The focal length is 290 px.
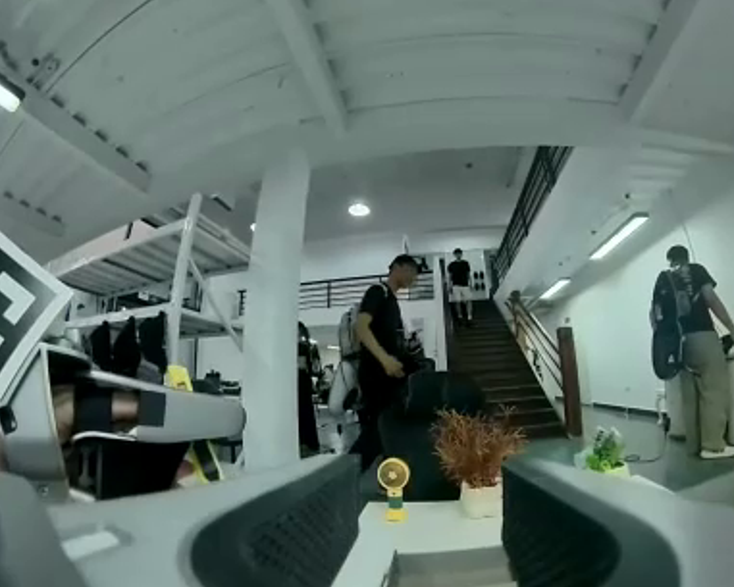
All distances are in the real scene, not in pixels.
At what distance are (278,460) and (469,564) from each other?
4.227 ft

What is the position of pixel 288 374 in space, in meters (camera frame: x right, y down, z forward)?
(-0.459, 0.454, 1.638)

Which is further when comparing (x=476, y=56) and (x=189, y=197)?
(x=189, y=197)

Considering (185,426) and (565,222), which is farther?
(565,222)

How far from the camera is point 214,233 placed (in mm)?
1530

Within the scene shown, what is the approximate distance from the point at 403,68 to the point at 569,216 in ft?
8.389

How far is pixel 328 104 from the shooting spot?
1646 millimetres

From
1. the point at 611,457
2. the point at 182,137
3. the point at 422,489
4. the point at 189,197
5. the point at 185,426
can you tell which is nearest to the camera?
the point at 185,426

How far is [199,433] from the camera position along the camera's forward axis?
0.495ft

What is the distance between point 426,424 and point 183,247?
1.308 m

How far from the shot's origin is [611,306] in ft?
10.686

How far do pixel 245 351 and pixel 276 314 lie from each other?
261 millimetres

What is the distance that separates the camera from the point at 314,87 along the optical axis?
153.1 centimetres

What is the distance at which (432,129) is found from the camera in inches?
69.82

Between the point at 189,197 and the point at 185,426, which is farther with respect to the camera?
the point at 189,197

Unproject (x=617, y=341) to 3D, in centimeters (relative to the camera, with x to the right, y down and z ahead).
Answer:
(344.3, 63.2, 310.2)

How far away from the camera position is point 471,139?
1.719 m

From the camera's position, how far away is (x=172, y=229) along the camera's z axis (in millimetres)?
1362

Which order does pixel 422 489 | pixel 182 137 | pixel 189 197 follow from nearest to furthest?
pixel 422 489 → pixel 182 137 → pixel 189 197

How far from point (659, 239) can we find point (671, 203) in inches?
17.53

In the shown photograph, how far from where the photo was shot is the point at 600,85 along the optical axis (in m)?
1.333

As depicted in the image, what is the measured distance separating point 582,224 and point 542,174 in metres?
0.840

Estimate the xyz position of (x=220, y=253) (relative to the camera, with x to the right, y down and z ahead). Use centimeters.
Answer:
(-87.2, -24.4, 170.3)
